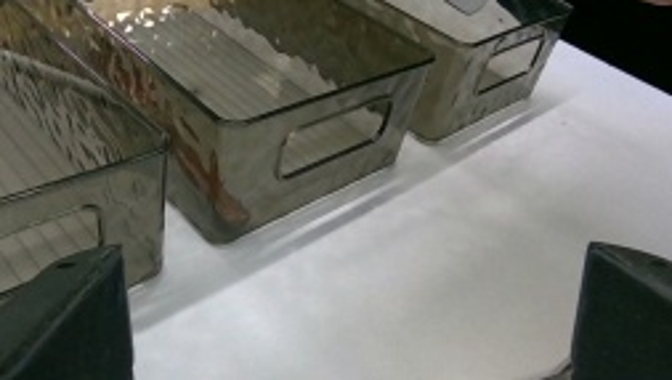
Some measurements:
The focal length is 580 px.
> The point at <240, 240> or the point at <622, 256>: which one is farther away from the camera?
It's the point at <240, 240>.
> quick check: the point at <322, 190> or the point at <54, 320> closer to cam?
The point at <54, 320> is nearer.
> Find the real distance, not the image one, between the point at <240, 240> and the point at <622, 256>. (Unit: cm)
I'd say 23.4 cm.
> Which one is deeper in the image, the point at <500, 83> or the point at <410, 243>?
The point at <500, 83> sits farther back.
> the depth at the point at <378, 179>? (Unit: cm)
Its depth is about 37.1 cm.
